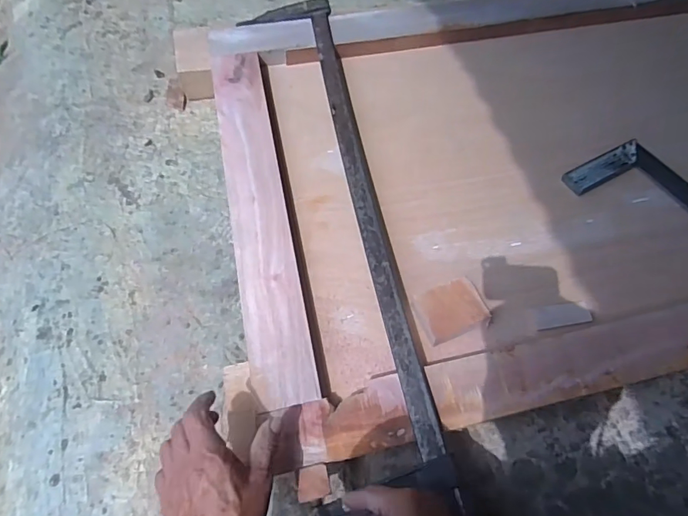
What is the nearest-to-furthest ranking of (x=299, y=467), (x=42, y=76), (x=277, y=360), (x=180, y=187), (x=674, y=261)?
(x=299, y=467) < (x=277, y=360) < (x=674, y=261) < (x=180, y=187) < (x=42, y=76)

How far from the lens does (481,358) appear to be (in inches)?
21.15

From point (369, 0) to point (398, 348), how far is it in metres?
0.828

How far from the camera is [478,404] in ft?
1.675

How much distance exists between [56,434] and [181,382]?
0.157 m

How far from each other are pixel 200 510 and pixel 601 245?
23.21 inches

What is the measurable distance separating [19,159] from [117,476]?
599mm

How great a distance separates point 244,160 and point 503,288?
0.415 meters

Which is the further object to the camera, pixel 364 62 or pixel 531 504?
pixel 364 62

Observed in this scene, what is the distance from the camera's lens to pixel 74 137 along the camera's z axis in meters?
0.855

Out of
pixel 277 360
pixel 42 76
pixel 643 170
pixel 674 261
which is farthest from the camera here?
pixel 42 76

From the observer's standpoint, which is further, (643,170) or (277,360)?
(643,170)

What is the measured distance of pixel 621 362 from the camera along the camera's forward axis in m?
0.515

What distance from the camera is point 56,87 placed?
0.909 metres

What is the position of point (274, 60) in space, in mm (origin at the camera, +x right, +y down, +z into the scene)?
(-117, -340, 818)

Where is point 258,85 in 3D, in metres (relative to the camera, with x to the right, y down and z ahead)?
(-0.135, -0.279, 0.771)

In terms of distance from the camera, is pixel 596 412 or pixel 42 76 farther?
pixel 42 76

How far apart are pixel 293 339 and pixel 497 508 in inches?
12.97

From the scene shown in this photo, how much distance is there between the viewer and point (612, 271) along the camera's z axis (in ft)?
1.974

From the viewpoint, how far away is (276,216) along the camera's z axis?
0.644 metres

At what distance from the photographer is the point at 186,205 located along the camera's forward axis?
77.7 cm

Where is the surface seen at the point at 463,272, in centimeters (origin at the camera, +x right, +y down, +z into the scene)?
(16.6, 2.1, 62.1)

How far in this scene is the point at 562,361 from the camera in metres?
0.520
